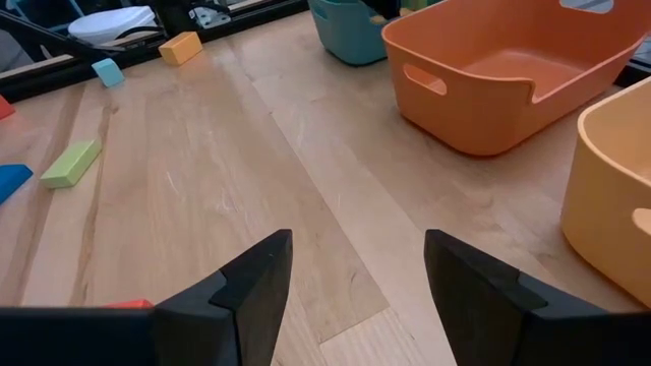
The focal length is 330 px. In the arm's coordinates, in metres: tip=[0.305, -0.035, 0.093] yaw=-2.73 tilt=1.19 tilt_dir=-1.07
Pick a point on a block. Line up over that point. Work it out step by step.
Block: at (66, 171)
Spot straight below the gripper: (388, 354)
Gap right in the picture: about -0.296 m
Gap up in the picture: about 0.183 m
Picture right, in the arm's axes = (cos(yaw), sin(yaw)) = (cos(-2.73), sin(-2.73)) = (-0.916, -0.400)
Picture up, in the arm's axes = (-sin(yaw), cos(yaw)) = (0.400, -0.916)
Move = gap right * picture right + gap up * picture up = -0.296 * (-0.916, -0.400) + 0.183 * (0.400, -0.916) = (0.344, -0.049) m
Goal = tip + move = (0.305, -0.035) + (0.344, -0.049) = (0.649, -0.084) m
Distance to move = sqrt(0.344^2 + (-0.049)^2) = 0.347 m
Already lined up (within 0.02 m)? 0.347 >= 0.02, so no
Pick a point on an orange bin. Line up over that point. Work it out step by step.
Orange bin: at (500, 61)
Spot straight below the gripper: (388, 354)
Gap right in the picture: about 0.164 m
Gap up in the picture: about 0.296 m
Picture right, in the arm's axes = (cos(yaw), sin(yaw)) = (cos(-2.73), sin(-2.73)) = (-0.916, -0.400)
Picture up, in the arm's axes = (-sin(yaw), cos(yaw)) = (0.400, -0.916)
Move = gap right * picture right + gap up * picture up = 0.164 * (-0.916, -0.400) + 0.296 * (0.400, -0.916) = (-0.032, -0.337) m
Goal = tip + move = (0.305, -0.035) + (-0.032, -0.337) = (0.273, -0.372) m
Distance to move = sqrt((-0.032)^2 + (-0.337)^2) = 0.339 m
Already lined up (within 0.02 m)? 0.339 >= 0.02, so no
